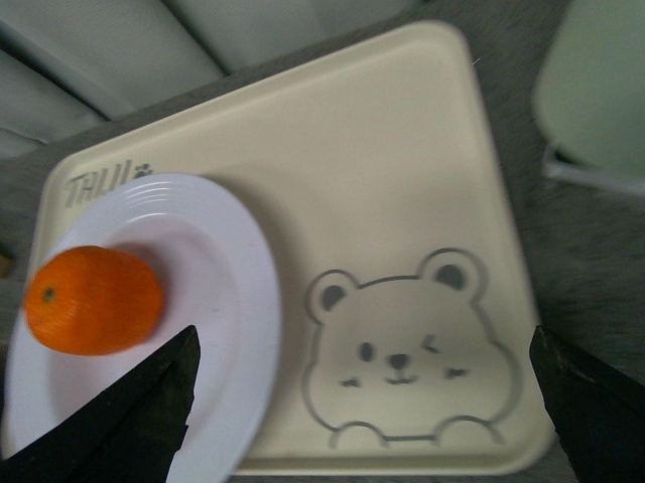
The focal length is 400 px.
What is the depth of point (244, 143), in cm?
31.0
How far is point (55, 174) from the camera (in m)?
0.382
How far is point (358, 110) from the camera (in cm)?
27.9
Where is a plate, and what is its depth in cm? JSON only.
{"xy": [205, 247], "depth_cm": 28.3}
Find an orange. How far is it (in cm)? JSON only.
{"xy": [95, 299], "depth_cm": 23.3}
